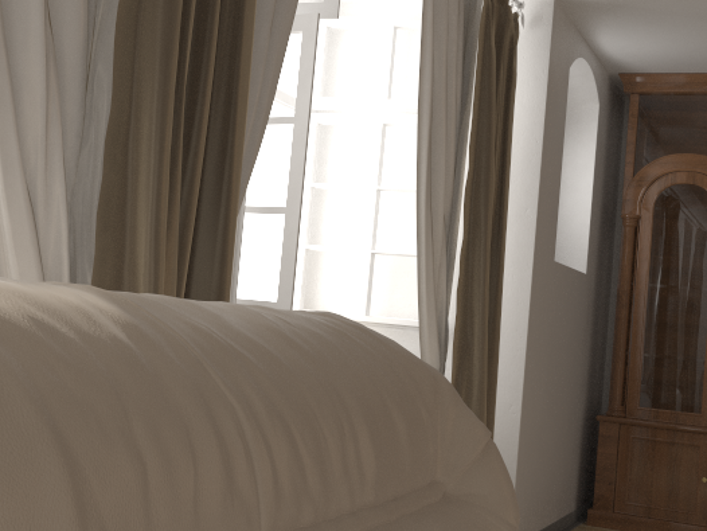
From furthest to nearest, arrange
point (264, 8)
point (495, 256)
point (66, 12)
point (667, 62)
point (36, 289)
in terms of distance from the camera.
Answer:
1. point (667, 62)
2. point (495, 256)
3. point (264, 8)
4. point (66, 12)
5. point (36, 289)

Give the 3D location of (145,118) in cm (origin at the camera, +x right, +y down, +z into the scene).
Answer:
(-38, -27, 215)

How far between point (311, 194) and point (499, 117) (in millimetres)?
945

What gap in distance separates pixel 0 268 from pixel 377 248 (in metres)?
3.22

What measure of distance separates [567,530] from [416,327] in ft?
5.04

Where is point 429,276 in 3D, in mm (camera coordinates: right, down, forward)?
(263, 37, 4222)

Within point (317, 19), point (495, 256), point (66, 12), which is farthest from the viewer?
point (495, 256)

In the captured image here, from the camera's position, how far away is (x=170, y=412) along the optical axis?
1.03 meters

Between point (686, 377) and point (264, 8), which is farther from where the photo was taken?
point (686, 377)

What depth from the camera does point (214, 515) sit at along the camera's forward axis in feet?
3.41

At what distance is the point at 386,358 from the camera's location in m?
1.72

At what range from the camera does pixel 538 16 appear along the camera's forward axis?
499 cm

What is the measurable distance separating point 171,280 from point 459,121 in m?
2.32

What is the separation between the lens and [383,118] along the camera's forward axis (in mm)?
5077

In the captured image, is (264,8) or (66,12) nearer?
(66,12)

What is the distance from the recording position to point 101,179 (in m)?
2.26

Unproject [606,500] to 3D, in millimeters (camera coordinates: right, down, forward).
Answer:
(1254, 1171, 6108)

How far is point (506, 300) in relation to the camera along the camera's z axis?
16.2 feet

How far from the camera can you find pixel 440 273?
4.31 m

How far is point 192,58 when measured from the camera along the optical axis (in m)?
2.43

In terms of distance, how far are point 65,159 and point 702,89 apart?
4.62 m

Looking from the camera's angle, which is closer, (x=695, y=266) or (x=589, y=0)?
(x=589, y=0)

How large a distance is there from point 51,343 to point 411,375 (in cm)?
88
